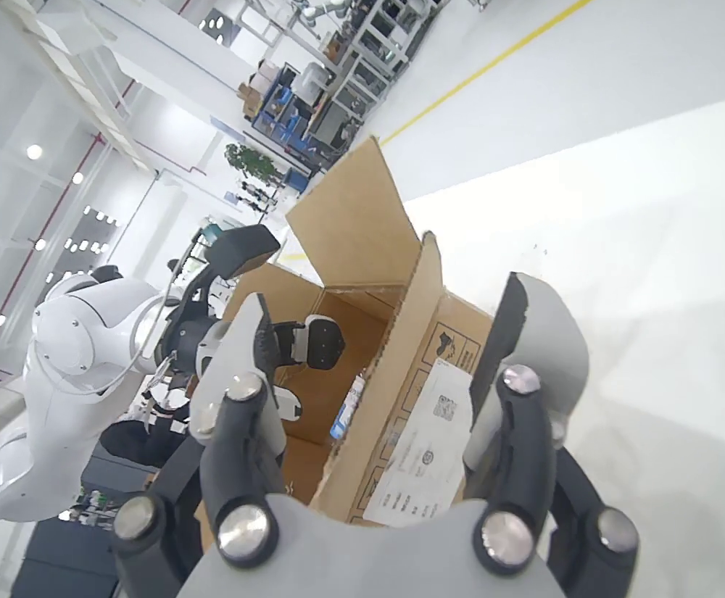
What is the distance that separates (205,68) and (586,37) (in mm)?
5669

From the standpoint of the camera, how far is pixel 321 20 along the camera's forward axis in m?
4.776

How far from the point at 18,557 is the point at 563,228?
6442 mm

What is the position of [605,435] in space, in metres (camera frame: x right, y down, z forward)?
(0.192, 0.109, 0.258)

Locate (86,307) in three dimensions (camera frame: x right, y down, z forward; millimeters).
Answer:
(-254, 8, 325)

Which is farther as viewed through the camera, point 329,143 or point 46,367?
point 329,143

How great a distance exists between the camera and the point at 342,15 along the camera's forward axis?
445.5 cm

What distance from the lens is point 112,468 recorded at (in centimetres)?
413.3

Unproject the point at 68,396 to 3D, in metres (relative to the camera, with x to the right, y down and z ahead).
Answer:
(-0.285, 0.094, 0.340)

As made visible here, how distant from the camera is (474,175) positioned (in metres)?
1.848

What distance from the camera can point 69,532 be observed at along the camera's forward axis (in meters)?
4.025

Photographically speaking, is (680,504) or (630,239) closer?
(680,504)

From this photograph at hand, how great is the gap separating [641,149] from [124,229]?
28.043 feet

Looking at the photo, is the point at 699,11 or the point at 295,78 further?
the point at 295,78

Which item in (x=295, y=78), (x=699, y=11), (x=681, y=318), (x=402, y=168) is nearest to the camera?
(x=681, y=318)

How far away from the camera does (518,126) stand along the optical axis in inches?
66.55

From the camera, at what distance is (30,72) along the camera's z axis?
16.814 feet

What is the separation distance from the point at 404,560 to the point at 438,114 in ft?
10.372

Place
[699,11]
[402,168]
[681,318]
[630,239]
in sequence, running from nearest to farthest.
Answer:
[681,318] < [630,239] < [699,11] < [402,168]

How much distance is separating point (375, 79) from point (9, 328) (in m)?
7.757

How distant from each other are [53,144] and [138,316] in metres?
8.272

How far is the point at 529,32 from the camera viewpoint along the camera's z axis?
202.1 centimetres

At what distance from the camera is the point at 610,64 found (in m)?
1.293
